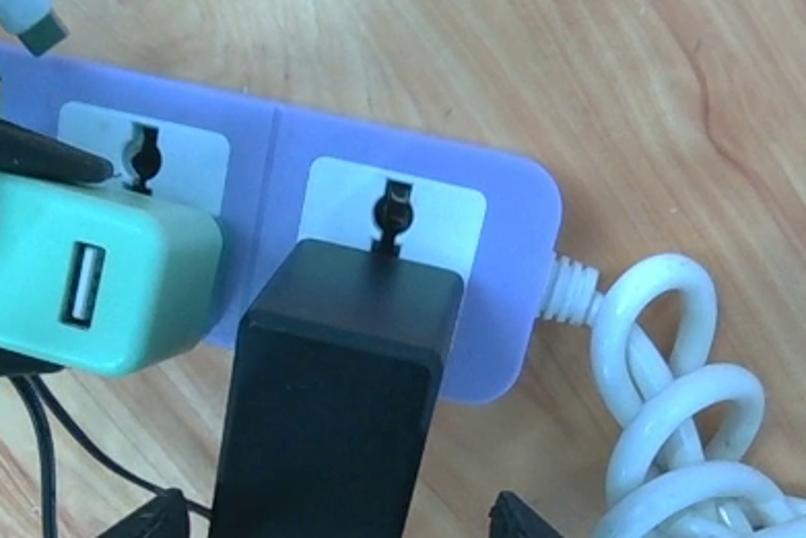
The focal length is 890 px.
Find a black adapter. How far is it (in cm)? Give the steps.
Pixel: (347, 324)
Endpoints: (221, 453), (408, 500)
Apparent size = √((408 − 221)² + (500 − 453)²) = 193 px
Real size ≈ 2.9 cm
Depth = focal length × real size / apparent size = 890 × 2.9 / 193 = 13.4 cm
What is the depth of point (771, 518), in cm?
18.2
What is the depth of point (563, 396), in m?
0.205
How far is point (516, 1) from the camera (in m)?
0.182
